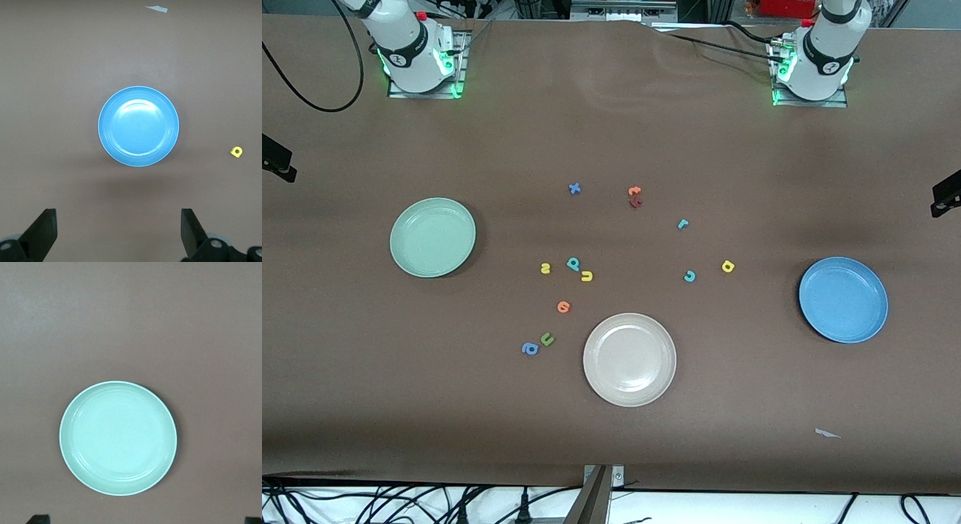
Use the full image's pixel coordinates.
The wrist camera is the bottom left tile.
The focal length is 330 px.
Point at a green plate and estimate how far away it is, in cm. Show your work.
Position in the image: (119, 438)
Endpoints: (59, 438), (177, 438)
Span in the image = 177 − 59 = 118 px
Physical span ≈ 20.1 cm
Depth = focal length × physical span ÷ span in the image = 330 × 20.1 ÷ 118 = 56.2 cm
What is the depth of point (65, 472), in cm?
59.3
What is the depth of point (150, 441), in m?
0.57
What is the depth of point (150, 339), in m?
0.55
